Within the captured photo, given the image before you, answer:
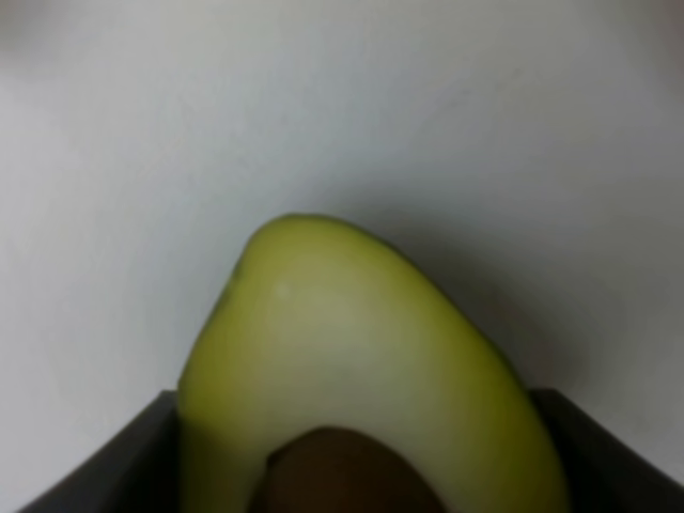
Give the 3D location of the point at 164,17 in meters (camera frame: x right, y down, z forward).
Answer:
(-0.030, -0.041, 0.109)

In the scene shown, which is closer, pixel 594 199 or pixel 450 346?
pixel 450 346

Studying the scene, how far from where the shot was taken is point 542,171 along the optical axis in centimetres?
11.5

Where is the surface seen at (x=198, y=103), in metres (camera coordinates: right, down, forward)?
(-0.025, -0.028, 0.113)

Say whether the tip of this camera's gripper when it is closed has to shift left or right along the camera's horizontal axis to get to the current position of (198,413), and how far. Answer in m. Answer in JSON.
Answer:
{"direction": "left", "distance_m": 0.026}

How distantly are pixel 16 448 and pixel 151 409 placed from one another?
0.045 metres

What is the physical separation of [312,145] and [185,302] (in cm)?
3.9

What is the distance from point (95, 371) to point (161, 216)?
35mm

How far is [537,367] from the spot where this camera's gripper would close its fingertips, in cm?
3.5

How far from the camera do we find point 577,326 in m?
0.123

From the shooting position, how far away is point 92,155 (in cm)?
11.6

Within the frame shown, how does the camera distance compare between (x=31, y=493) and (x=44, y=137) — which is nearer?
(x=31, y=493)

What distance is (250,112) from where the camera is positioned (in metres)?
0.113

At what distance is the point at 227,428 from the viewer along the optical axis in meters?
0.096

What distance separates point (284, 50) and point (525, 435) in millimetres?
72

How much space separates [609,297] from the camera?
12.1 centimetres

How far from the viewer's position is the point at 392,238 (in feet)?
0.390

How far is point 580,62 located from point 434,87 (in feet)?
0.081

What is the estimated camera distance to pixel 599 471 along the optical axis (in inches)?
3.87

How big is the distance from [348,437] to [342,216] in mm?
43

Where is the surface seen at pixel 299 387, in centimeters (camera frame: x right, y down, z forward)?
(-0.6, 1.8, 9.2)

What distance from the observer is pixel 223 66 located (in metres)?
0.111

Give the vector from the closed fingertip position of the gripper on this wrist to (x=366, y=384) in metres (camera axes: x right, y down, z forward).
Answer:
(-0.001, -0.014, -0.030)

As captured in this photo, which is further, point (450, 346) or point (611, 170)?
point (611, 170)
